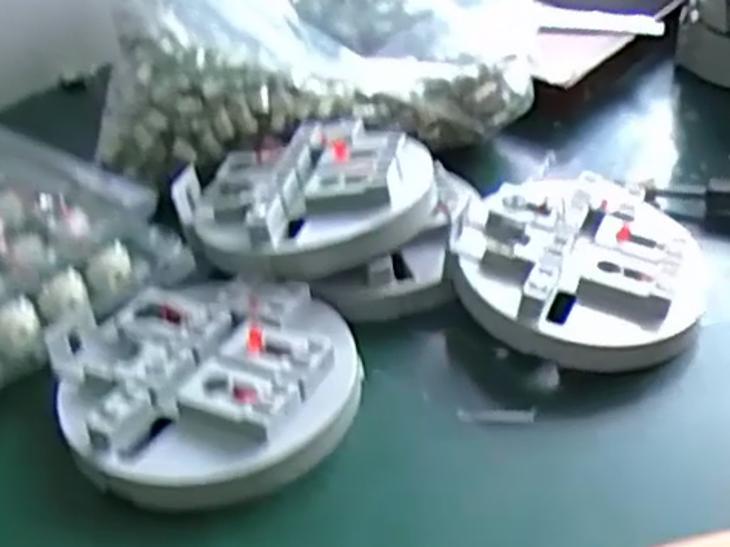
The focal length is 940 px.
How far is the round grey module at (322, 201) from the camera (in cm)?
40.4
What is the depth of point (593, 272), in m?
0.369
